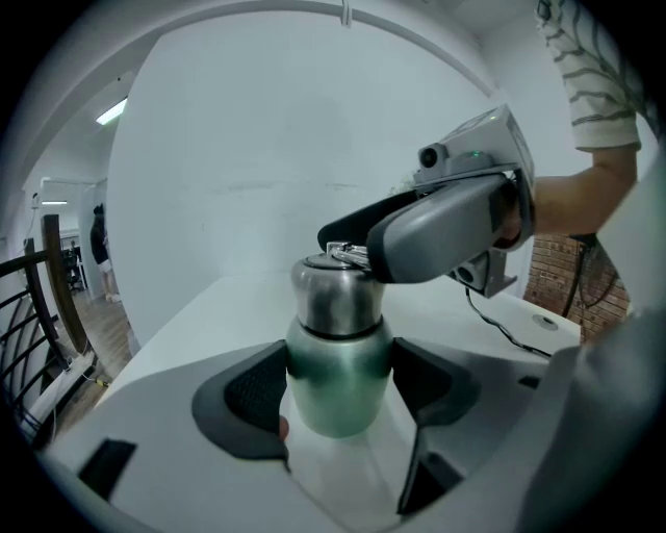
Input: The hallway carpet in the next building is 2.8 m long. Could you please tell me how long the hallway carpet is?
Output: It is 2.8 m long.
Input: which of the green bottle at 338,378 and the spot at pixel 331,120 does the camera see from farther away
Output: The spot at pixel 331,120
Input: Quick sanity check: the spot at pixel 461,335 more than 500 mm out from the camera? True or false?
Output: False
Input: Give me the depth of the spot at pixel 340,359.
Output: 82 mm
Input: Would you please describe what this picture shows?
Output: A wide-angle view shows two grippers at a green and silver container on a white surface, with a person's arm at the right and a dark railing at the left.
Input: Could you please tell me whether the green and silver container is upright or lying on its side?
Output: The green and silver container is upright.
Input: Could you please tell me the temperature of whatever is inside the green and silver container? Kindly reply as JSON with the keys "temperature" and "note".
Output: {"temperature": null, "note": "The temperature of the contents can't be told from the photo."}
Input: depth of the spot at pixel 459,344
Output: 205 mm
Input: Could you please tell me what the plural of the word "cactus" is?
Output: The plural of "cactus" is "cacti" or "cactuses".
